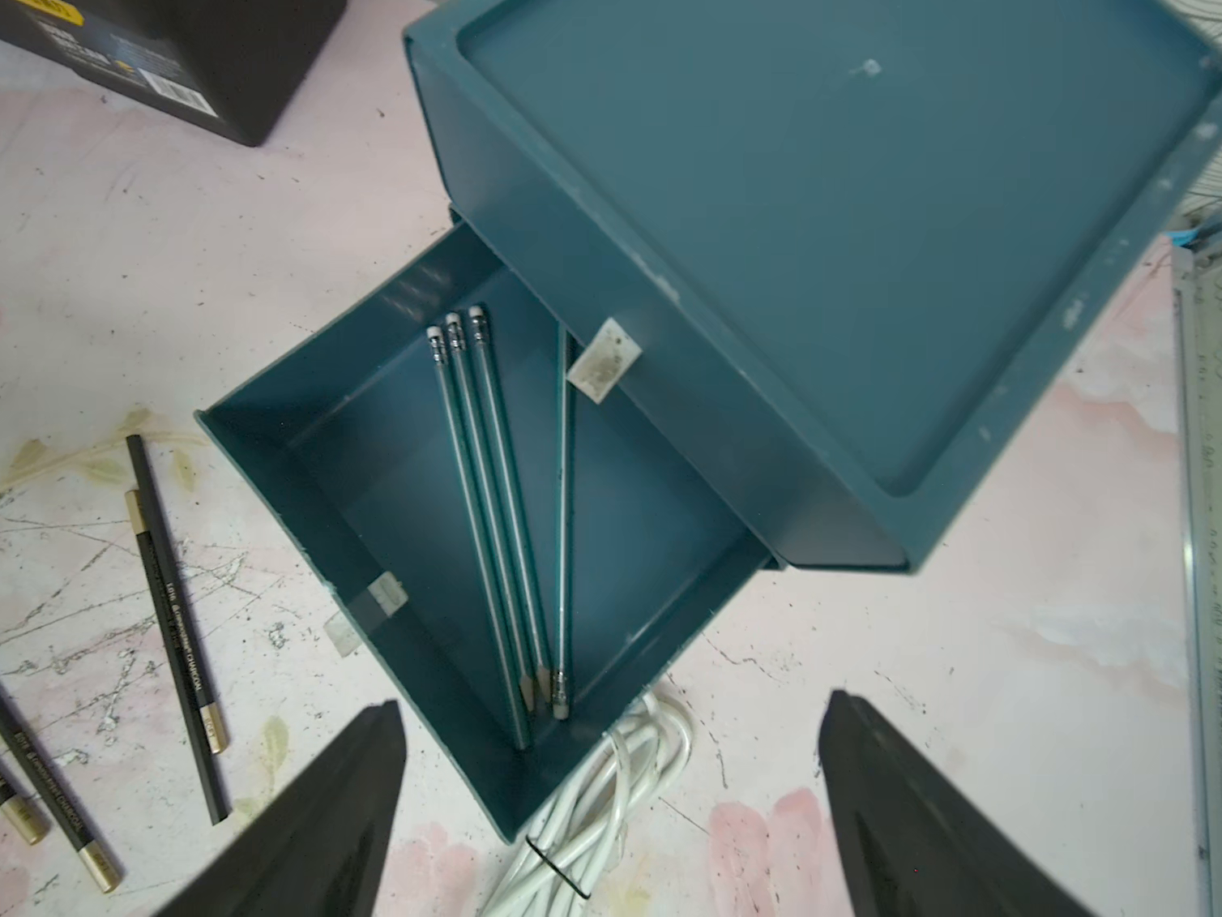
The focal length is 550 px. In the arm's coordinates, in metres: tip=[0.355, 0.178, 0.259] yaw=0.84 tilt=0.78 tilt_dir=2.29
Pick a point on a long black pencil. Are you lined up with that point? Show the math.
Long black pencil: at (18, 736)
Where the gripper would land if lowered straight down: (566, 655)
Gap right in the image ~ -0.279 m
Gap up in the image ~ -0.044 m
Image right, in the arm's axes = (cos(yaw), sin(yaw)) = (cos(0.84), sin(0.84)) = (0.667, 0.745)
Image up, in the arm's axes = (-sin(yaw), cos(yaw)) = (-0.745, 0.667)
Move = gap right * image right + gap up * image up = -0.279 * (0.667, 0.745) + (-0.044) * (-0.745, 0.667) = (-0.153, -0.237) m
New position = tip + move = (0.355, 0.178) + (-0.153, -0.237) = (0.202, -0.059) m
Distance to move = sqrt((-0.153)**2 + (-0.237)**2) = 0.282 m
Lined up (within 0.02 m)? 0.282 >= 0.02, so no
